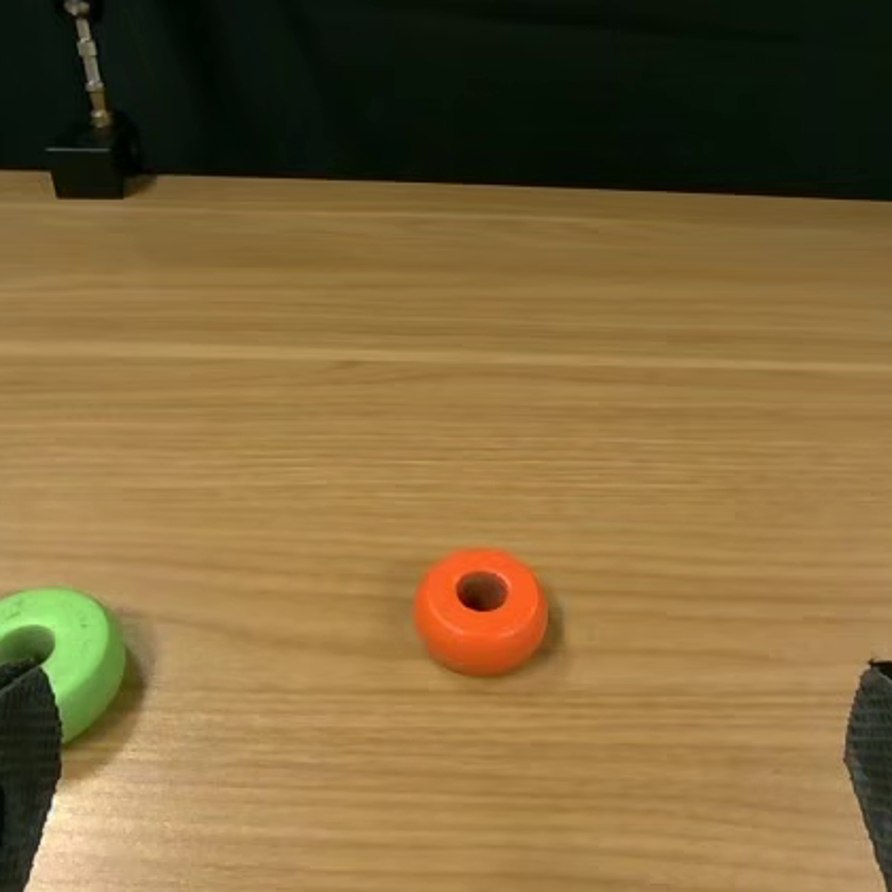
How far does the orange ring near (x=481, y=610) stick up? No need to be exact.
About 2cm.
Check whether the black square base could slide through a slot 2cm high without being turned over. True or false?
False.
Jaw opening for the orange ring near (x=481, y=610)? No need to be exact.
About 4cm.
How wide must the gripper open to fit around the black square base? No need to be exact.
About 6cm.
